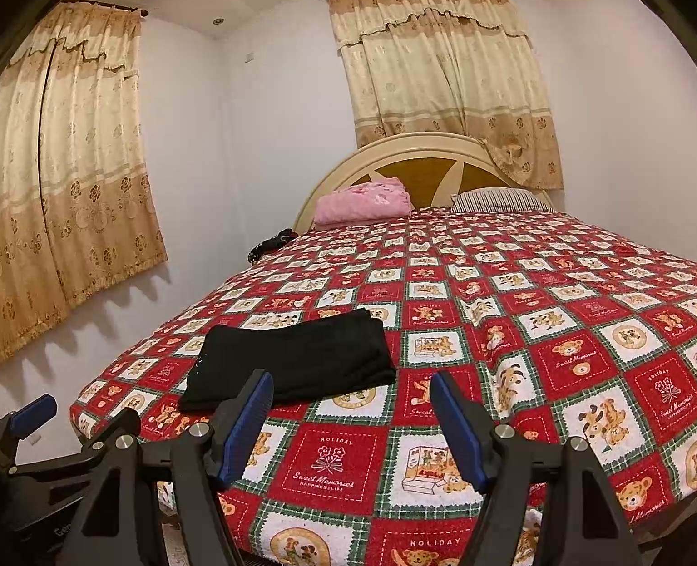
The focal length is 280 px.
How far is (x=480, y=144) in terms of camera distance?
1587mm

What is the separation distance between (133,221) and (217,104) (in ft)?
4.588

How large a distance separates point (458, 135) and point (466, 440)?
2.005 meters

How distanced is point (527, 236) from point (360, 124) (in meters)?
1.467

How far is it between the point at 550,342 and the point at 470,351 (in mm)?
108

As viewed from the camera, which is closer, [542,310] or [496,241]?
[542,310]

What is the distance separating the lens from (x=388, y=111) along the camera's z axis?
1.694 m

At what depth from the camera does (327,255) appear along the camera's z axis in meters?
1.025

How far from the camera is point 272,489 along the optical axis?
189 millimetres

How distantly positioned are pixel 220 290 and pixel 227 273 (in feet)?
4.133

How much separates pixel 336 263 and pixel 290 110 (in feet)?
5.493

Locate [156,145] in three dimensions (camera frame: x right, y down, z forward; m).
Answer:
(-1.227, -0.908, 1.319)

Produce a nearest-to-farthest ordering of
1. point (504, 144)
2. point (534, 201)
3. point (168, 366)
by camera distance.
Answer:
point (168, 366)
point (534, 201)
point (504, 144)

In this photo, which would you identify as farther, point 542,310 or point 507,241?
point 507,241

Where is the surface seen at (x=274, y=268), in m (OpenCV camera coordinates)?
(-0.273, -0.055, 1.002)

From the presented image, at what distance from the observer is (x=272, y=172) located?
6.774 feet

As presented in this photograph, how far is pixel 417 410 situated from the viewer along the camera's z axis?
0.840ft

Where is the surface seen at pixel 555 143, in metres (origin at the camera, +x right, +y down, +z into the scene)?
(1.465, -1.027, 1.397)

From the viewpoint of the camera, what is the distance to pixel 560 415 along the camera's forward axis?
0.179 metres

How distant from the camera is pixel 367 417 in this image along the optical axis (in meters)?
0.261

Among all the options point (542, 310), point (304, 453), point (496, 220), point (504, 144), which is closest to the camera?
point (304, 453)

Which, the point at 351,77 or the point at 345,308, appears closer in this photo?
the point at 345,308

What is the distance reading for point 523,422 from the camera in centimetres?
19.3
